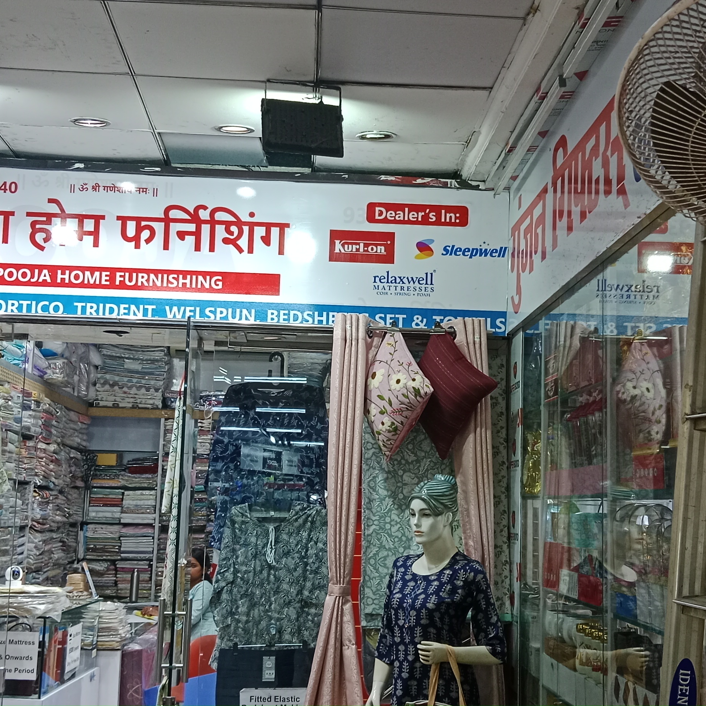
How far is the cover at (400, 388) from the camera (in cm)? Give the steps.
Endpoints: (398, 332), (385, 458)
Physical size: about 50.6 cm
Size in the image = sqrt((398 - 385)^2 + (458 - 332)^2) = 127 px
Focal length: about 1030 px
Depth = focal length * physical size / size in the image = 1030 * 50.6 / 127 = 410.4 cm
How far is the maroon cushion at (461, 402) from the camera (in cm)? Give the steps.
Endpoints: (495, 380), (440, 458)
Physical size: about 38.5 cm
Size in the image = sqrt((495 - 440)^2 + (458 - 380)^2) = 95 px
Depth = focal length * physical size / size in the image = 1030 * 38.5 / 95 = 417.4 cm
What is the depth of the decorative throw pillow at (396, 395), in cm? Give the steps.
Endpoints: (398, 332), (385, 458)
Physical size: about 50.8 cm
Size in the image = sqrt((398 - 385)^2 + (458 - 332)^2) = 127 px
Depth = focal length * physical size / size in the image = 1030 * 50.8 / 127 = 412.0 cm
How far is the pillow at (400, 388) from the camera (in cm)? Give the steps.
Endpoints: (398, 332), (385, 459)
Physical size: about 50.9 cm
Size in the image = sqrt((398 - 385)^2 + (459 - 332)^2) = 128 px
Depth = focal length * physical size / size in the image = 1030 * 50.9 / 128 = 409.6 cm
